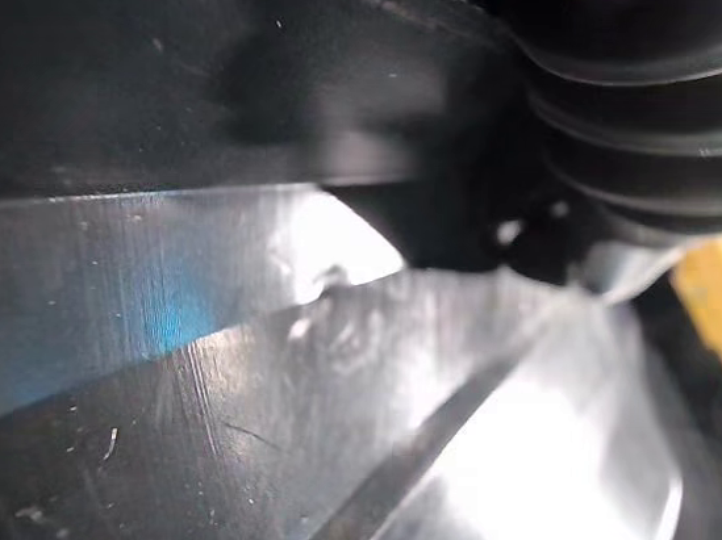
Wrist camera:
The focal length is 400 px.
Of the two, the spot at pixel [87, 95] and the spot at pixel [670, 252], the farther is the spot at pixel [87, 95].
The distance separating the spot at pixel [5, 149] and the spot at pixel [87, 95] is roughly 2.9 cm.
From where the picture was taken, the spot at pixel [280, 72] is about 6.6 cm away.
